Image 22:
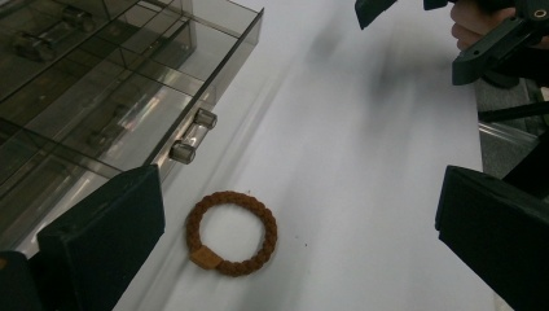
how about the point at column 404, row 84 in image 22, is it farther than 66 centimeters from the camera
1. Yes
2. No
2
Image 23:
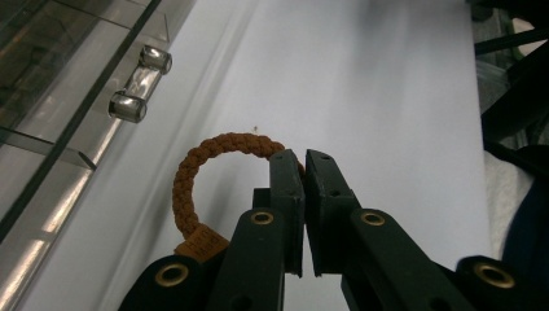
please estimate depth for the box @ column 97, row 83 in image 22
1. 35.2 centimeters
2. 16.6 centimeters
2
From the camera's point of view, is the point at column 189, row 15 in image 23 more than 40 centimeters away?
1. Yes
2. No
2
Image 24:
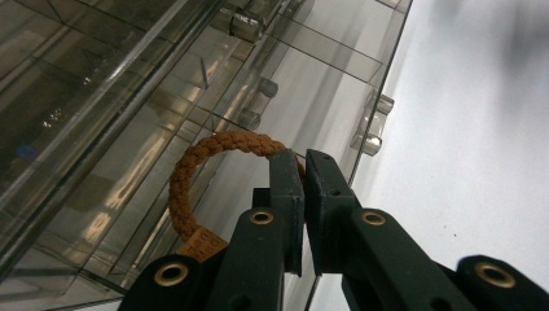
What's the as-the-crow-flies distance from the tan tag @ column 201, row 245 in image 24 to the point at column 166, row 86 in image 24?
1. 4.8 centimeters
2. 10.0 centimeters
1
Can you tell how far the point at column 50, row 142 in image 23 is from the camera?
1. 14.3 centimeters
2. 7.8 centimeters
1
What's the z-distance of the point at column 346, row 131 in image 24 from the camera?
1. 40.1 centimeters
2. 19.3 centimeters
2
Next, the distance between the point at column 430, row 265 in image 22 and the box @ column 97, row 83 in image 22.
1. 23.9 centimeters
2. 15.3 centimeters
1
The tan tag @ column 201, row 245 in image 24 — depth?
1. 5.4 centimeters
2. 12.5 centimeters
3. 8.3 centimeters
3
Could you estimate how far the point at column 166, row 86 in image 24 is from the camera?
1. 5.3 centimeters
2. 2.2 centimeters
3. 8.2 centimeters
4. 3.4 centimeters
3
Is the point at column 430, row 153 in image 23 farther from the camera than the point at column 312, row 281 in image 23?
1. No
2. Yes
2
